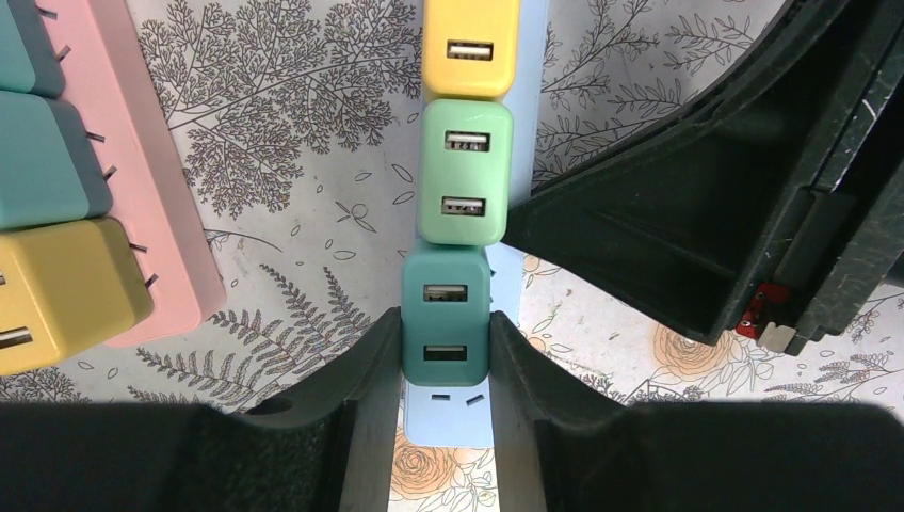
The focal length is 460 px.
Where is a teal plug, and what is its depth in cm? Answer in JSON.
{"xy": [444, 269], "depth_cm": 13.1}
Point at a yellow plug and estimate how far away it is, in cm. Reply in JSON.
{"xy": [74, 290], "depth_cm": 14.2}
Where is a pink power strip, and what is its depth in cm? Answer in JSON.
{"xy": [111, 95], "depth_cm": 16.2}
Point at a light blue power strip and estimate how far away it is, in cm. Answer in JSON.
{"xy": [450, 421], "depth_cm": 19.3}
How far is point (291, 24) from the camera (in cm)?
18.5
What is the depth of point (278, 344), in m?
0.211
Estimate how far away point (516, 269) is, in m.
0.180
